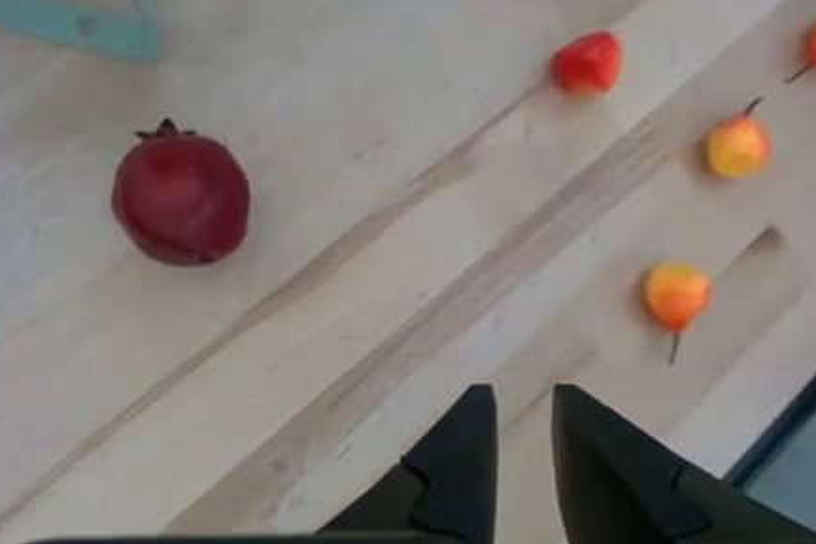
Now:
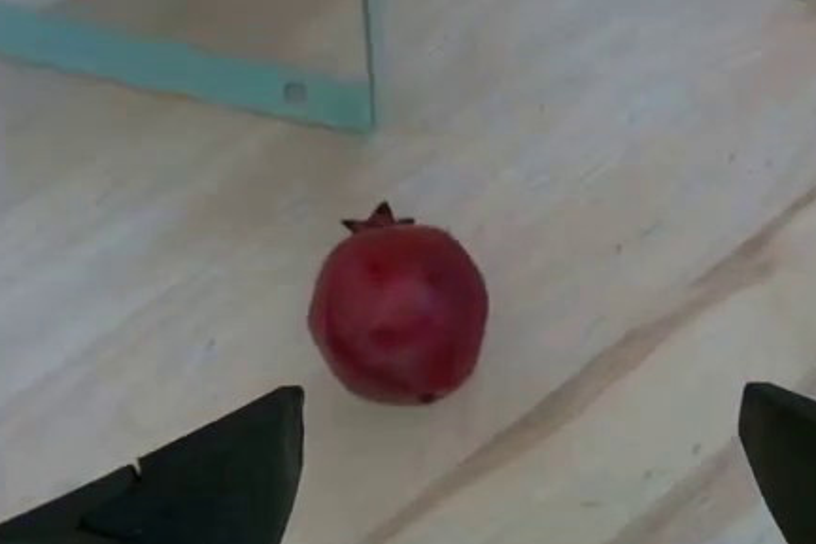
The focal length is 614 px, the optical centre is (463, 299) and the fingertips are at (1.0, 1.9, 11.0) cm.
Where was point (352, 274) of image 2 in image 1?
[142, 172]
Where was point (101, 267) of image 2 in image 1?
out of view
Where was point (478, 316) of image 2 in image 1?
[243, 201]
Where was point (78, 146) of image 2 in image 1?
out of view
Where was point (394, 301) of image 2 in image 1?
[175, 190]
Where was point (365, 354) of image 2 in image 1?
[157, 229]
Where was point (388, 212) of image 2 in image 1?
[171, 126]
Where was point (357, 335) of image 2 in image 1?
[150, 216]
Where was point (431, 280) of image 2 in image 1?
[203, 175]
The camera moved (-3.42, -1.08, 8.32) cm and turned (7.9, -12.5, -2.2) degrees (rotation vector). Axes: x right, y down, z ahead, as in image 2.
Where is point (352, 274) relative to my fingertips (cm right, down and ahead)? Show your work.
Match in image 1: (142, 172)
Lens distortion: too large to triangulate
Depth ≈ 15.4 cm
Right of the camera = (x - centre x) · depth / focal length = (352 - 463) · 15.4 / 614 = -2.8 cm
Down from the camera = (y - centre y) · depth / focal length = (274 - 299) · 15.4 / 614 = -0.6 cm
From the fingertips = (right, down, depth) - fingertips = (-2.8, -0.6, 15.4) - (1.0, 1.9, 11.0) = (-3.8, -2.5, 4.4) cm
If I closed now, would that point be between the fingertips? no
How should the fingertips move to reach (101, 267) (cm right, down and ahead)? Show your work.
Match in image 1: out of view, so can't triangulate
Depth ≈ 18.4 cm
Right of the camera ≈ -11.0 cm
Down from the camera ≈ -1.0 cm
From the fingertips = (right, down, depth) - fingertips = (-11.0, -1.0, 18.4) - (1.0, 1.9, 11.0) = (-12.0, -2.9, 7.4) cm
If I closed now, would that point be between the fingertips? no
